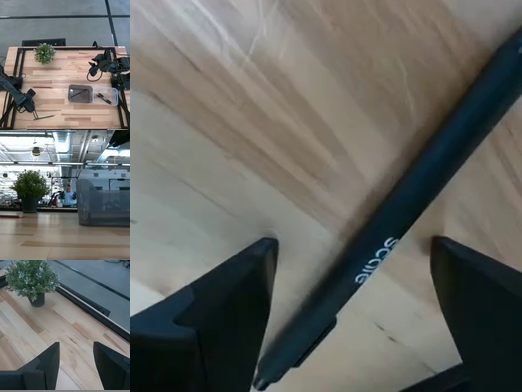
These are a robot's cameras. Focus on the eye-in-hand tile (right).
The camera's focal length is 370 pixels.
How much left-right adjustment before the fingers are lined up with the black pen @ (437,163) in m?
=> 0.019 to the right
